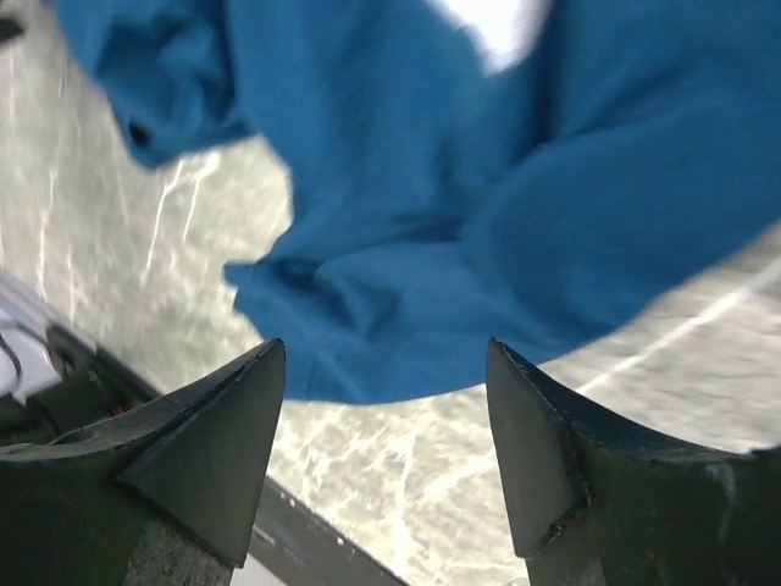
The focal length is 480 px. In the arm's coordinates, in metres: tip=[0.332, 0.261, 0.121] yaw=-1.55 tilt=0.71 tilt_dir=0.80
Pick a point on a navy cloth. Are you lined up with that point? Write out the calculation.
Navy cloth: pixel (521, 204)
Spot straight below the gripper: (485, 272)
Gap right in the picture ~ 0.014 m
Gap up in the picture ~ 0.033 m
Picture right, in the arm's axes = (cos(yaw), sin(yaw)) = (cos(-1.55), sin(-1.55)) = (0.021, -1.000)
Picture up, in the arm's axes = (-sin(yaw), cos(yaw)) = (1.000, 0.021)
Move = gap right * picture right + gap up * picture up = 0.014 * (0.021, -1.000) + 0.033 * (1.000, 0.021) = (0.033, -0.013) m
New position = tip + move = (0.332, 0.261) + (0.033, -0.013) = (0.365, 0.248) m
Length of the move = sqrt(0.033**2 + (-0.013)**2) = 0.035 m
Lined up (within 0.02 m)? 0.035 >= 0.02, so no
